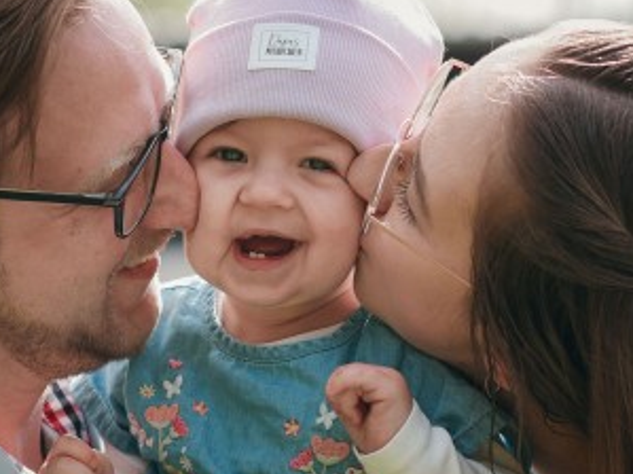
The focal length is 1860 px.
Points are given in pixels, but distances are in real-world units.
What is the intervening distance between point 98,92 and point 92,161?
0.30ft

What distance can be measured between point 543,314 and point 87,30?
2.28 feet

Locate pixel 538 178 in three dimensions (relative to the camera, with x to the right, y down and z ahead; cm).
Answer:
(26, -7, 216)

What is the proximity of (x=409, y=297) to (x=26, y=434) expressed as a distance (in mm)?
607

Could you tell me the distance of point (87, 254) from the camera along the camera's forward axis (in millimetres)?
2414

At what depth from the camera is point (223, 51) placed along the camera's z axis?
2.43 metres

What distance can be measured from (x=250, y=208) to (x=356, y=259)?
152 mm

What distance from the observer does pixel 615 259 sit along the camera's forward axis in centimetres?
212

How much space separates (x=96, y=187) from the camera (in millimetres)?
2411

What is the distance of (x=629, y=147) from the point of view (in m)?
2.13

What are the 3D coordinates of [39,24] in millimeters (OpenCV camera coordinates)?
(-347, -266, 2316)

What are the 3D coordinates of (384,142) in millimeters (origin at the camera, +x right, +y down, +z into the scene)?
(87, -121, 2392)

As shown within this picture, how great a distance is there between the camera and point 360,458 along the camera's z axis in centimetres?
220

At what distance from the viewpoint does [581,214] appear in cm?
213

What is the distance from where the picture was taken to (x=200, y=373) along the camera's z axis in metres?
2.46

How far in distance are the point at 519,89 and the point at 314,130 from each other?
0.29 meters

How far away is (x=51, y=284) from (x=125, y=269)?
10 centimetres

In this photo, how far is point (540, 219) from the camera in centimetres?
215
